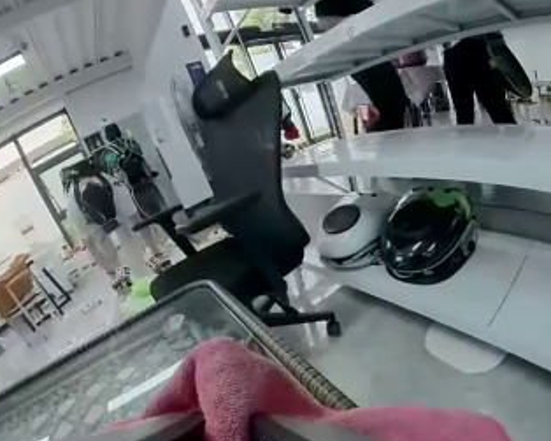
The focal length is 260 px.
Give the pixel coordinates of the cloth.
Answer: column 221, row 434
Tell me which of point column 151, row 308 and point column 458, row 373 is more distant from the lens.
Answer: point column 458, row 373
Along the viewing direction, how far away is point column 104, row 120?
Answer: 136.1 inches
